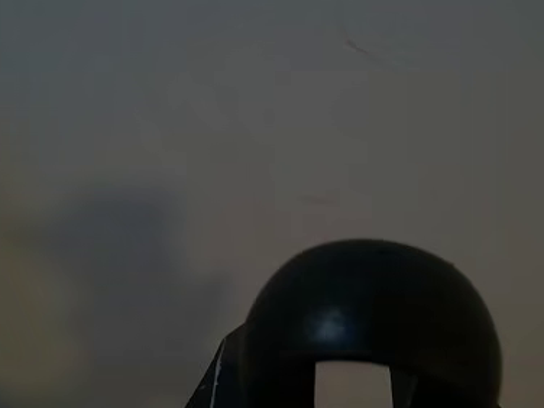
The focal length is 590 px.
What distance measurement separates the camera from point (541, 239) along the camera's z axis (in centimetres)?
24.6

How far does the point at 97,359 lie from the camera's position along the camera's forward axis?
44.3 cm

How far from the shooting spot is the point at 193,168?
29.2 centimetres

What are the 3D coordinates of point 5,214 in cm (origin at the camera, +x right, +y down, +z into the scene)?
(-17.0, 0.7, 37.3)

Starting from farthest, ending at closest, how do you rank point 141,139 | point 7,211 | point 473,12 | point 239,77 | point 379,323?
1. point 7,211
2. point 141,139
3. point 239,77
4. point 473,12
5. point 379,323

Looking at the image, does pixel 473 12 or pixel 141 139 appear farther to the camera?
pixel 141 139

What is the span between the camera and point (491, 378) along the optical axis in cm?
6.6

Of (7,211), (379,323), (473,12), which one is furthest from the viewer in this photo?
(7,211)

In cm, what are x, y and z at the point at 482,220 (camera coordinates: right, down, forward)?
(9.1, 0.7, 25.1)

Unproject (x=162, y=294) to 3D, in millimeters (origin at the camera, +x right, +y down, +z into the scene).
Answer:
(-68, 56, 365)

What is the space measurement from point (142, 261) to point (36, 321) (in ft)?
0.48

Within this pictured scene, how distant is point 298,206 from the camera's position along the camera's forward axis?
0.926 feet

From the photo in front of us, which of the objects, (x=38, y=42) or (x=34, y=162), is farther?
(x=34, y=162)

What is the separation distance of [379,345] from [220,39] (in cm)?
20.3

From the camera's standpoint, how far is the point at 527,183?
0.765ft

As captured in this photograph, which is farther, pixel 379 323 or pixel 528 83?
pixel 528 83

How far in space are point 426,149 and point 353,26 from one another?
0.190 ft

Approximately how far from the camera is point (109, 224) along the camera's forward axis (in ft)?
1.12

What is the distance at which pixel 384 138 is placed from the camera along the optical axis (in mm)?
244

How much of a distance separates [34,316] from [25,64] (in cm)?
22.1

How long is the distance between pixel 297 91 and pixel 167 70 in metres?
0.06

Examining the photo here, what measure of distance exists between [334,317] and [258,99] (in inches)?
7.92

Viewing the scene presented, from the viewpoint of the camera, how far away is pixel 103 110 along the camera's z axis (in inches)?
11.45
